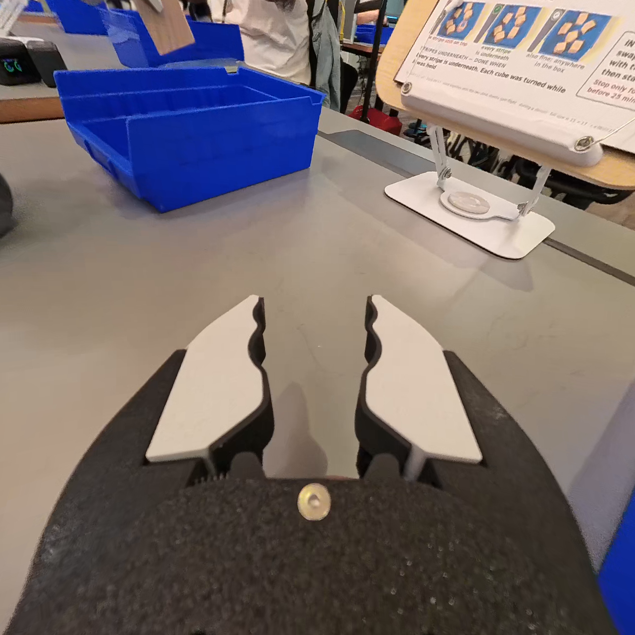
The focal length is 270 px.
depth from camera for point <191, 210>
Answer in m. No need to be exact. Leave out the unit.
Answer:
0.35
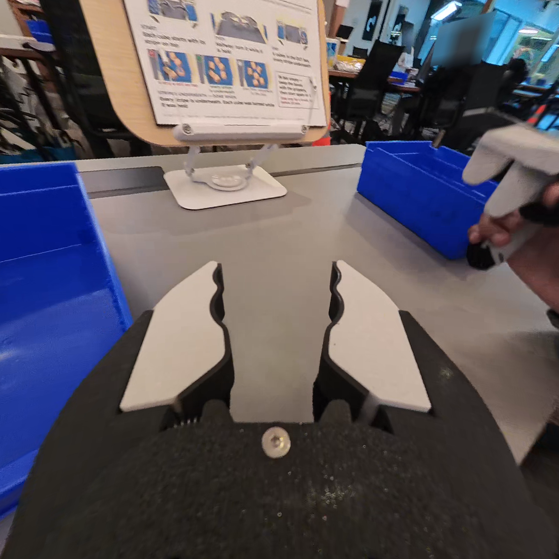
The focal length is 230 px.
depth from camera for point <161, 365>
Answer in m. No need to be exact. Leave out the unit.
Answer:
0.07
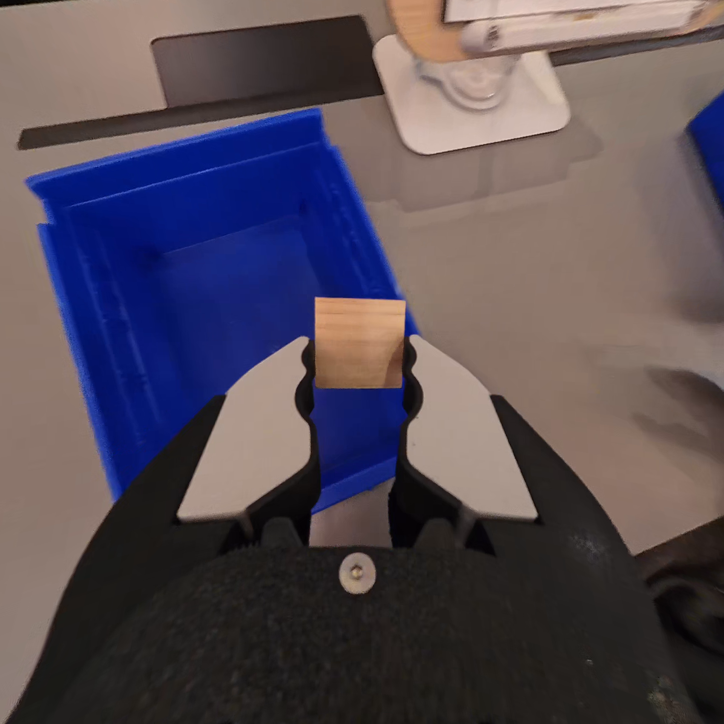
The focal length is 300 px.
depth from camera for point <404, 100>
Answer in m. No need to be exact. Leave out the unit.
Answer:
0.36
